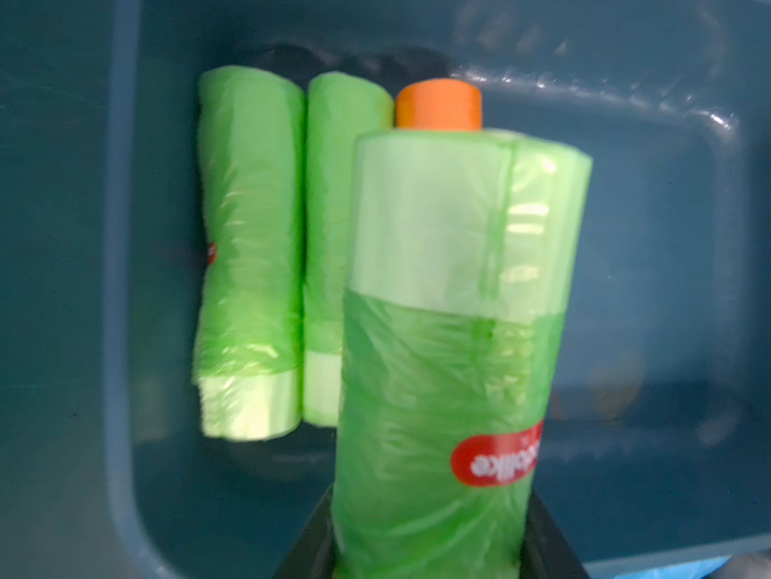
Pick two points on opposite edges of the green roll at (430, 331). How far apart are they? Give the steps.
Actual size ≈ 3.9 cm
Opposite edges: (342, 325), (560, 341)
Apparent size = √((560 - 342)² + (341 - 325)²) = 219 px
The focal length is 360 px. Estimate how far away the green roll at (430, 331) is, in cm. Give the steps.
Distance from the camera = focal length × actual size / apparent size = 360 × 3.9 / 219 = 6.4 cm
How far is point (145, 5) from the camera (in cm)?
12.1
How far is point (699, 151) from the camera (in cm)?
24.2
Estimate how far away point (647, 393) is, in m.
0.238
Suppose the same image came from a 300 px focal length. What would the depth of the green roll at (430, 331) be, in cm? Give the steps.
Distance from the camera = focal length × actual size / apparent size = 300 × 3.9 / 219 = 5.3 cm
